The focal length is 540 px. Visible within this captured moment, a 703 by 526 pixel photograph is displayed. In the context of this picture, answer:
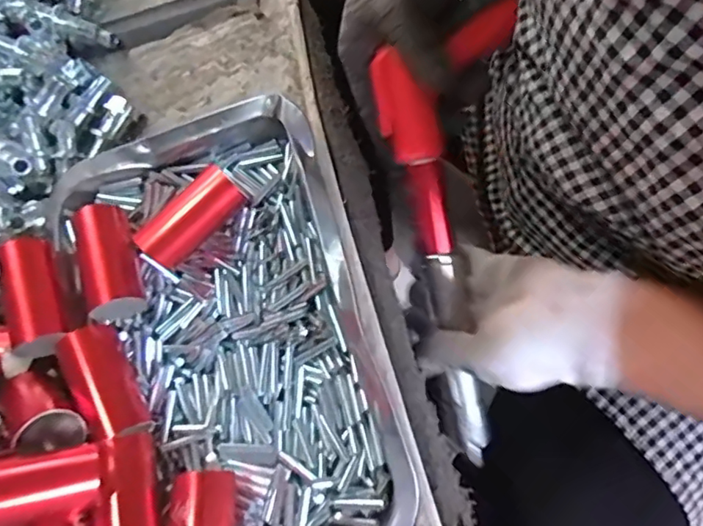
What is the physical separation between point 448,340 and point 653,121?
184 mm

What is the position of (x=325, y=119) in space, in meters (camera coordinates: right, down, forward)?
(-0.015, -0.091, 0.343)

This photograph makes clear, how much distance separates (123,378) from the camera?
1.066ft

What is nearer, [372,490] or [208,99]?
[372,490]

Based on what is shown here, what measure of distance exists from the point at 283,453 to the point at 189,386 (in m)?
0.068

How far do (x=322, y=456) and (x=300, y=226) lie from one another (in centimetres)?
13.0

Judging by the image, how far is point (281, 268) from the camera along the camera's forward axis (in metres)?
0.323

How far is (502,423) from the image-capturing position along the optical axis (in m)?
0.427

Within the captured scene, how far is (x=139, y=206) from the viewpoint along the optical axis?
352mm

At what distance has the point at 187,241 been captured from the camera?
1.049 feet

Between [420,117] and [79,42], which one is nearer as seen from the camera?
[420,117]

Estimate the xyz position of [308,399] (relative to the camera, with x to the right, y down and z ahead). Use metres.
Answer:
(-0.023, 0.075, 0.307)

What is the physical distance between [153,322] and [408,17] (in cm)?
23.0

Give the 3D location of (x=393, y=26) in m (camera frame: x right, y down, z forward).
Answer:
(0.024, -0.133, 0.298)

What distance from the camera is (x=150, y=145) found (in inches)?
13.43

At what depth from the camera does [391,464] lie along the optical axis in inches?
10.75

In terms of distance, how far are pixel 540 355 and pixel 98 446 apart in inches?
9.05

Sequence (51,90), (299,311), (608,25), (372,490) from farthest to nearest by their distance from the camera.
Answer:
1. (51,90)
2. (299,311)
3. (372,490)
4. (608,25)

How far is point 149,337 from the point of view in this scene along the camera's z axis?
32.9 cm

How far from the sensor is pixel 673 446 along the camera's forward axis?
0.372 m

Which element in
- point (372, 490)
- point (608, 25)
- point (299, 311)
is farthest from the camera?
point (299, 311)

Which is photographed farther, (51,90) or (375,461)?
(51,90)

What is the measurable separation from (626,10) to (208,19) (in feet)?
0.958
